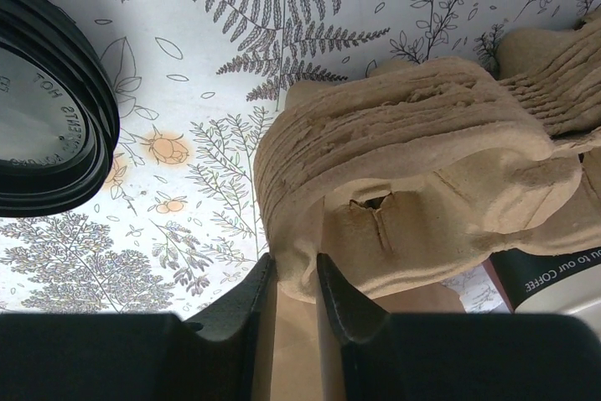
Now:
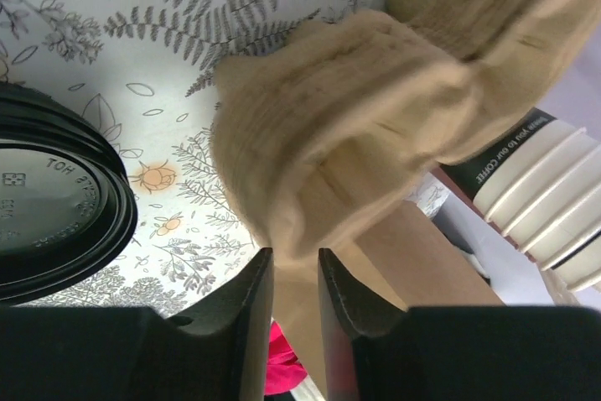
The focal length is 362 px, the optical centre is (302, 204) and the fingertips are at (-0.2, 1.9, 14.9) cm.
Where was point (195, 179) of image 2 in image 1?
[209, 168]
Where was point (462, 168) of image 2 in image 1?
[513, 267]
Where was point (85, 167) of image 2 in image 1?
[73, 97]
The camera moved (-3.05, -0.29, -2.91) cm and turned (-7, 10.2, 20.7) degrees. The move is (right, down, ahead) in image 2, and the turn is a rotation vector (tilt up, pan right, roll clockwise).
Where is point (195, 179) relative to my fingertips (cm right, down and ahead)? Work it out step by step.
Same point in image 1: (209, 168)
Lens distortion: small
Without the rotation = (209, 168) rotated by (7, -10.2, -20.7) degrees = (120, 170)
Shift in x = 120 - 195 = -75 px
Pixels from centre = 120 - 302 = -182 px
Depth = (focal length * move right - pixels from centre * move ahead) / shift = (362 * (-3.05) - (-182) * (-2.91)) / (-75) = (-1104.1 - 529.62) / (-75) = -1633.72 / (-75) = 21.8 cm
Right of the camera = (x - centre x) * depth / focal length = (195 - 302) * 21.8 / 362 = -6.4 cm
Down from the camera = (y - centre y) * depth / focal length = (179 - 204) * 21.8 / 362 = -1.5 cm
From the fingertips = (right, down, depth) - fingertips = (-6.4, -1.5, 21.8) - (-0.2, 1.9, 14.9) = (-6.2, -3.4, 6.9) cm
Between the fingers? no
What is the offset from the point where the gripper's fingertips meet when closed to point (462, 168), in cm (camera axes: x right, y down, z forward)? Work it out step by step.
Same point in image 1: (513, 267)
Lens distortion: small
Without the rotation = (513, 267) rotated by (7, -10.2, -20.7) degrees = (435, 159)
Shift in x = 435 - 462 = -27 px
Pixels from centre = 435 - 302 = 133 px
Depth = (focal length * move right - pixels from centre * move ahead) / shift = (362 * (-3.05) - 133 * (-2.91)) / (-27) = (-1104.1 - (-387.03)) / (-27) = -717.07 / (-27) = 26.6 cm
Right of the camera = (x - centre x) * depth / focal length = (462 - 302) * 26.6 / 362 = 11.8 cm
Down from the camera = (y - centre y) * depth / focal length = (168 - 204) * 26.6 / 362 = -2.6 cm
From the fingertips = (right, down, depth) - fingertips = (11.8, -2.6, 26.6) - (-0.2, 1.9, 14.9) = (12.0, -4.5, 11.7) cm
Between the fingers? no
